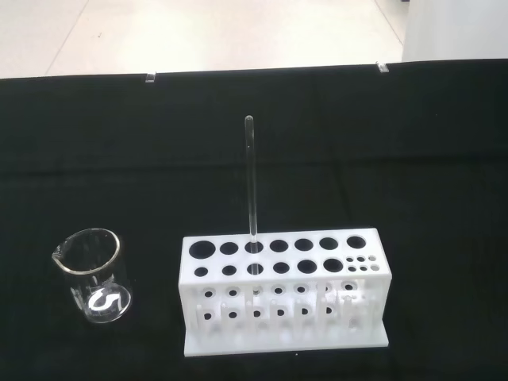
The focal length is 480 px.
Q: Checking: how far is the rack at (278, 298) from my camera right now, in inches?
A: Around 22.1 inches.
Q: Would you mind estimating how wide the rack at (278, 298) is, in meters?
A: Around 0.132 meters.
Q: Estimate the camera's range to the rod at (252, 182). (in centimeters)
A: Around 50.8 centimeters.
